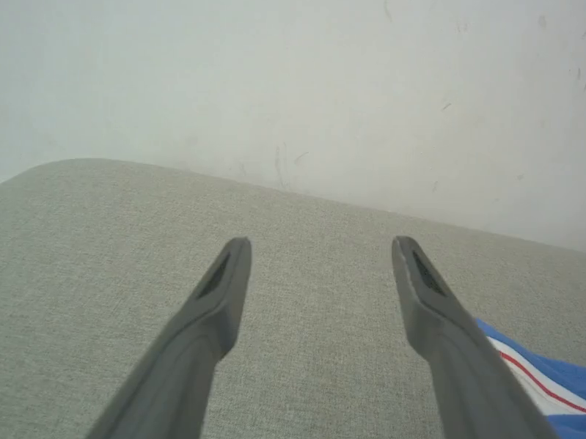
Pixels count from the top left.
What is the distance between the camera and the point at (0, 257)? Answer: I'd estimate 32.5 centimeters.
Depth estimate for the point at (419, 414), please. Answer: Looks like 22.9 centimeters.
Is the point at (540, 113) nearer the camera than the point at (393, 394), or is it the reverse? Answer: That's the point at (393, 394).
